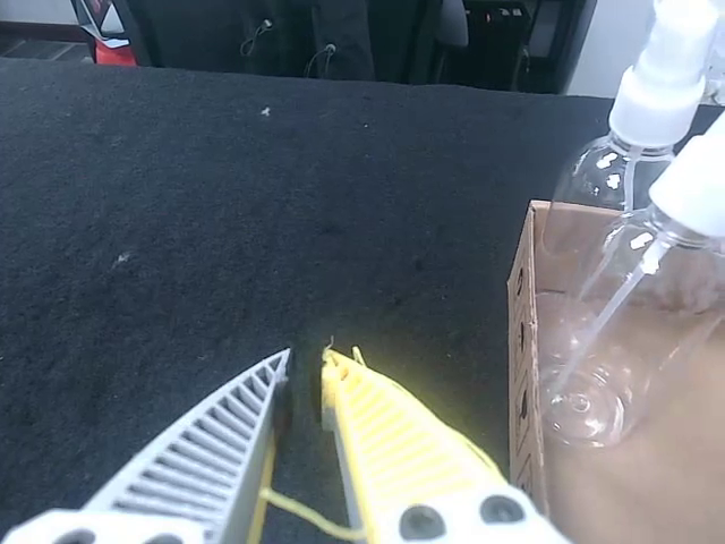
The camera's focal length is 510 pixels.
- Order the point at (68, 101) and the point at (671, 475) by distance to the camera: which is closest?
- The point at (671, 475)
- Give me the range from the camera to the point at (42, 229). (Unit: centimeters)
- 34.3 centimetres
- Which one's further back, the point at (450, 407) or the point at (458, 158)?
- The point at (458, 158)
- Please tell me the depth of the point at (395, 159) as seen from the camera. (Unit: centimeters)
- 39.0 centimetres
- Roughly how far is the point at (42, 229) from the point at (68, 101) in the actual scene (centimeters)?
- 19.3 centimetres
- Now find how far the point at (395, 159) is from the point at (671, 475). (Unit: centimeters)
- 26.5 centimetres
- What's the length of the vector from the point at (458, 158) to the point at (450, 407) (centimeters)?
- 21.1 centimetres
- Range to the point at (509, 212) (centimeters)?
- 34.1 centimetres
